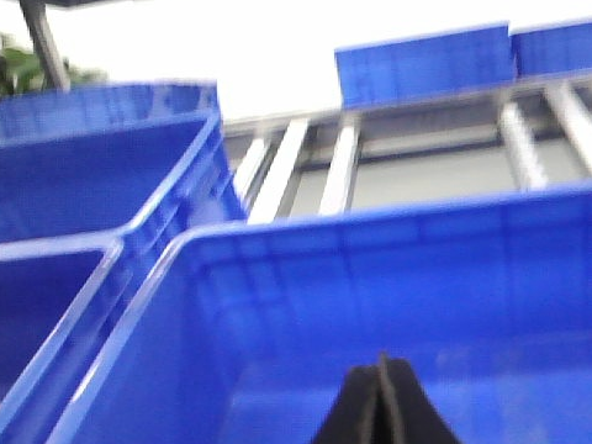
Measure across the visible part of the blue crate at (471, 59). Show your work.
True size ≈ 42.0 cm
Edge pixels: (341, 80), (511, 55)
Size in pixels = sqrt((511 - 341)^2 + (80 - 55)^2) = 172 px
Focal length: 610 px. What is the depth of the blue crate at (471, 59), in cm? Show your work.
Depth = focal length * true size / size in pixels = 610 * 42.0 / 172 = 149.0 cm
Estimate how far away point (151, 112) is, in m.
1.650
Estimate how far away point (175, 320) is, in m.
0.490
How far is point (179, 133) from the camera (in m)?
0.836
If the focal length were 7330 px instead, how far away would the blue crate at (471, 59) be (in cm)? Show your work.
Depth = focal length * true size / size in pixels = 7330 * 42.0 / 172 = 1789.9 cm
